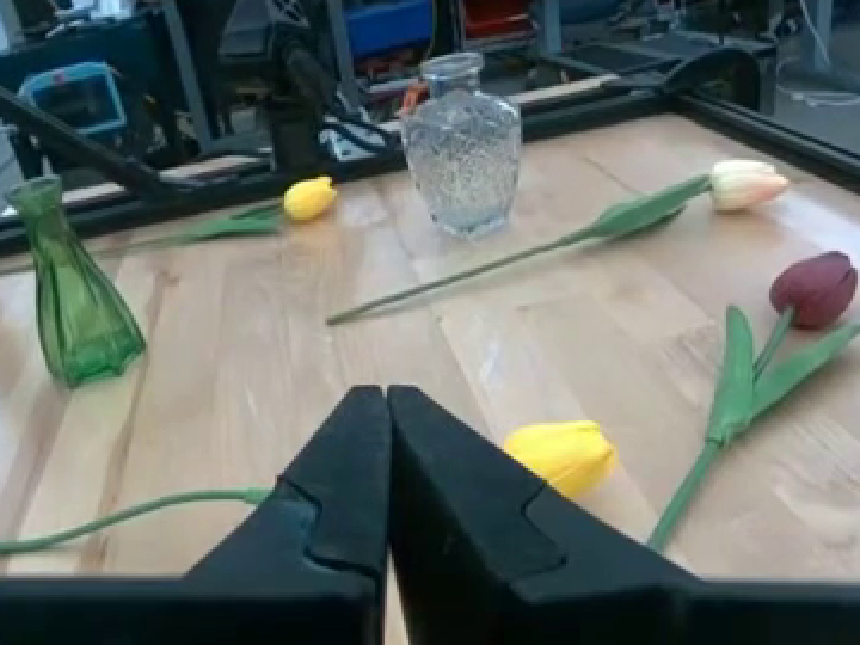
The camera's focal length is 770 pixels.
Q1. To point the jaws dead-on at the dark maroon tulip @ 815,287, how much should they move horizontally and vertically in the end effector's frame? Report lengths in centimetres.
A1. Move 24 centimetres right and 8 centimetres down.

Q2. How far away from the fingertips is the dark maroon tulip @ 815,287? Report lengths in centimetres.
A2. About 37 centimetres.

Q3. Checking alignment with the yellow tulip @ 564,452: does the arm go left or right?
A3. I'm going with right.

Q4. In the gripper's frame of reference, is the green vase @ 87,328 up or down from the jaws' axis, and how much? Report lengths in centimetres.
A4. It's 15 centimetres down.

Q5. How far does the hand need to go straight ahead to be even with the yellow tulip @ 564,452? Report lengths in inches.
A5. Around 6 inches forward.

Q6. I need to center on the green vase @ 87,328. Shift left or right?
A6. I'd say left.

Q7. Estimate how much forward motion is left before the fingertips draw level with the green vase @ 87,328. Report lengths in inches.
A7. 14 inches in the pointing direction.

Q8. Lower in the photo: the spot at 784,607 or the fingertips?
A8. In the photo, the spot at 784,607 appears lower than the fingertips.

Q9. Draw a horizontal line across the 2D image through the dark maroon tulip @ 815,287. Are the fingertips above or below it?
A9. The fingertips appear below the dark maroon tulip @ 815,287 in the 2D image.

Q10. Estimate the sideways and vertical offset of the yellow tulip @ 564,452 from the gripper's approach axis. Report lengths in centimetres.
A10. Shift 9 centimetres right and 11 centimetres down.

